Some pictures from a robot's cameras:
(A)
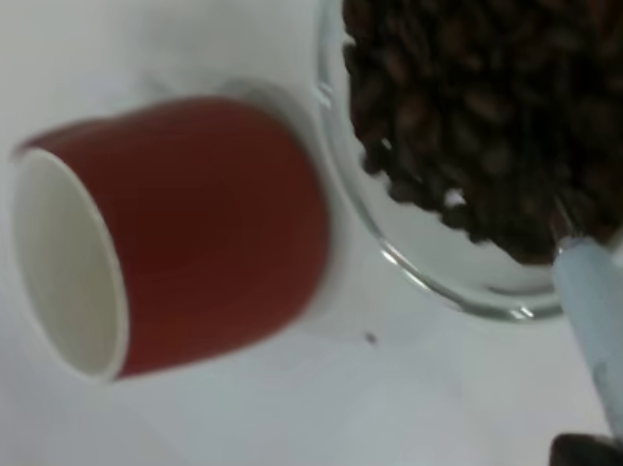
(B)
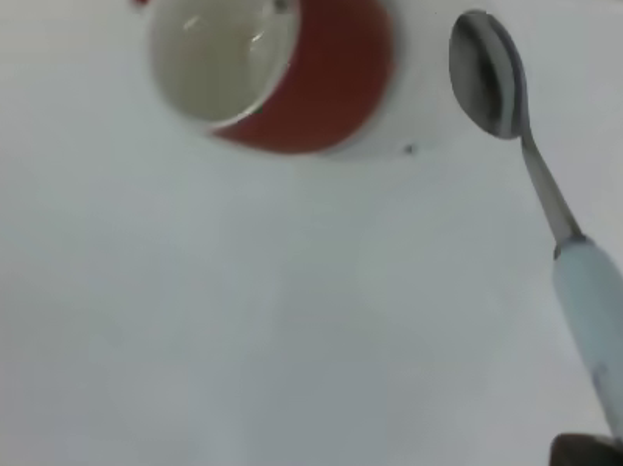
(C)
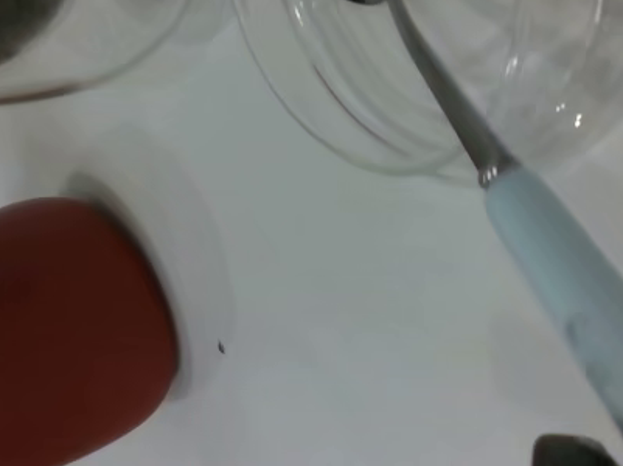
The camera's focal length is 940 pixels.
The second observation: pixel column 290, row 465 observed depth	18.9 inches
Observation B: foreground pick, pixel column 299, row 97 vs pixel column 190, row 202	Pixel column 299, row 97
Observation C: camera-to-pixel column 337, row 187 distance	9.0 inches
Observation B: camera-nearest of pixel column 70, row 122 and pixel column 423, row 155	Pixel column 423, row 155
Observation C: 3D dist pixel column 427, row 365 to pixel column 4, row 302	5.6 inches
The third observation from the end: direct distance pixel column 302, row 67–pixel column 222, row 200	2.4 inches
